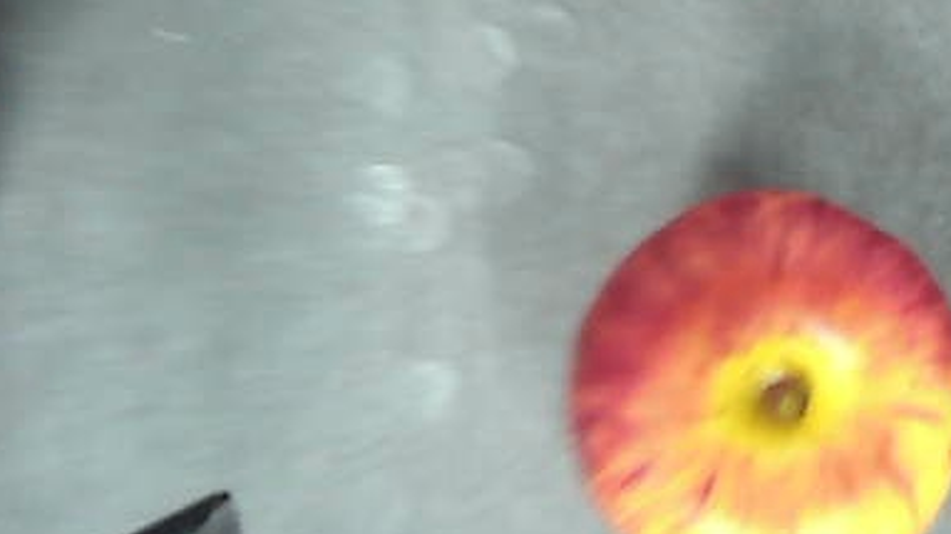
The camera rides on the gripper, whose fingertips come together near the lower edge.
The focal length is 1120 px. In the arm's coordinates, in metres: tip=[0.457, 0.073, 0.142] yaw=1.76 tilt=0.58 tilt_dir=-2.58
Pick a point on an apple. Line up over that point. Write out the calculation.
Apple: pixel (773, 398)
Going straight down, the gripper lands at: (709, 514)
Error right in the image ≈ 0.011 m
Error up in the image ≈ 0.019 m
Image right, in the arm's axes = (cos(yaw), sin(yaw)) = (cos(1.76), sin(1.76)) = (-0.188, 0.982)
Image up, in the arm's axes = (-sin(yaw), cos(yaw)) = (-0.982, -0.188)
Move = error right * image right + error up * image up = 0.011 * (-0.188, 0.982) + 0.019 * (-0.982, -0.188) = (-0.021, 0.007) m
Target = tip + move = (0.457, 0.073) + (-0.021, 0.007) = (0.436, 0.080) m
Length of the move = sqrt((-0.021)^2 + 0.007^2) = 0.022 m
Lined up before moving (within 0.02 m)? 0.022 >= 0.02, so no
